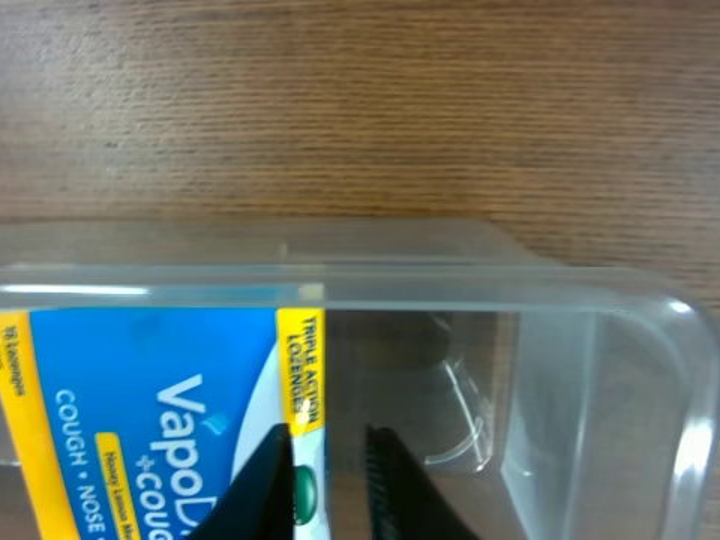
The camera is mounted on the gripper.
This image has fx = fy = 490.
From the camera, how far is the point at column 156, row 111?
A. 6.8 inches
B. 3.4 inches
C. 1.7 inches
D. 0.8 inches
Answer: A
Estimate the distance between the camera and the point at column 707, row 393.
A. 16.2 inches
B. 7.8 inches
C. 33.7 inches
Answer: B
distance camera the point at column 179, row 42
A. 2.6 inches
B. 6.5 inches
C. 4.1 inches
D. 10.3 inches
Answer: B
